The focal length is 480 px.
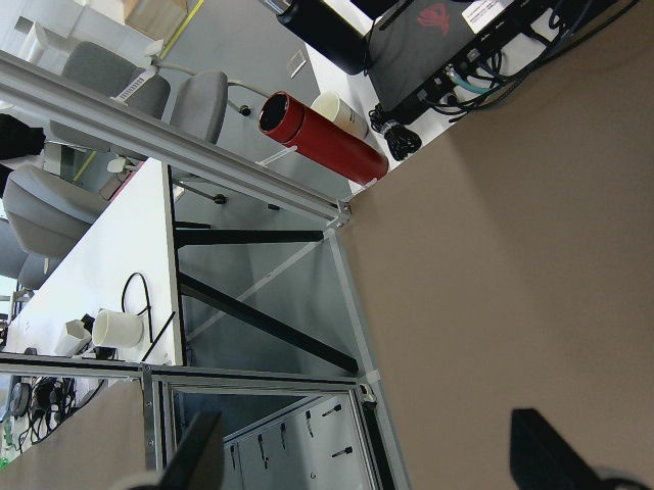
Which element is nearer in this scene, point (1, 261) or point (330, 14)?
point (330, 14)

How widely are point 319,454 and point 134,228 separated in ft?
3.039

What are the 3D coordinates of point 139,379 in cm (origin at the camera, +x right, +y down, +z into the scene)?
(-40.4, 28.4, 102.2)

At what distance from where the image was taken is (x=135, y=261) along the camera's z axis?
4.504 feet

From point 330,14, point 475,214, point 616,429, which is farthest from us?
point 330,14

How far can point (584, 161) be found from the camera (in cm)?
49.7

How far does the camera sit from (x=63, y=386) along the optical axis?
1409 mm

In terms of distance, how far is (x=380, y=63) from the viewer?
751 mm

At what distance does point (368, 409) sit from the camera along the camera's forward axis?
5.053 ft

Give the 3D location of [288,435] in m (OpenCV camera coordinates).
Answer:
(-0.134, 0.653, 1.649)

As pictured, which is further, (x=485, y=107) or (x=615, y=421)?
(x=485, y=107)

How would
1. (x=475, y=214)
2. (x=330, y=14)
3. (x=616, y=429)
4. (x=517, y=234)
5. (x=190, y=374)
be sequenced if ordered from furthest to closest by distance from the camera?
(x=190, y=374) → (x=330, y=14) → (x=475, y=214) → (x=517, y=234) → (x=616, y=429)

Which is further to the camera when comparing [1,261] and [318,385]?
[1,261]

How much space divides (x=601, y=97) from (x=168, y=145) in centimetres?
45.9

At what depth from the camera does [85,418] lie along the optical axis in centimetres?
118.4

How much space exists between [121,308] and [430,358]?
1051 mm

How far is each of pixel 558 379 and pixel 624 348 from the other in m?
0.066

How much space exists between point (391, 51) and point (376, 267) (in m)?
0.343

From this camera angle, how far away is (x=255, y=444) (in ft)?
5.729

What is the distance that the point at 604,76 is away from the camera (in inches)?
19.76

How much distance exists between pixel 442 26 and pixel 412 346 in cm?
44.7

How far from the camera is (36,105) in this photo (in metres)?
0.425

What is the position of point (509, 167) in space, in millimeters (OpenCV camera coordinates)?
(213, -93, 556)
